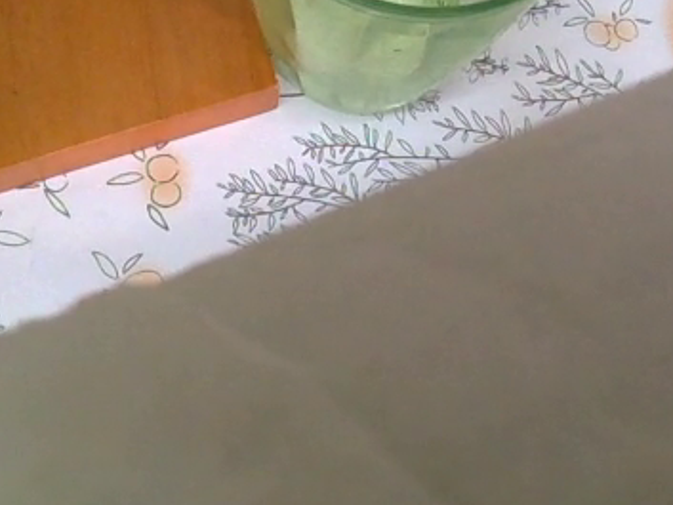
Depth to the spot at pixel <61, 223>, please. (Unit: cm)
22 cm

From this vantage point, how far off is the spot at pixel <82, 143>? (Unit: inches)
8 in

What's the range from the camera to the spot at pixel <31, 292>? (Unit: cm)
22 cm

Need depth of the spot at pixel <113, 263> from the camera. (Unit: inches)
9 in

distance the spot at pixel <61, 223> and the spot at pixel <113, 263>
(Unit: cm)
2 cm

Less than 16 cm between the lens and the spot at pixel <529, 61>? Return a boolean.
False

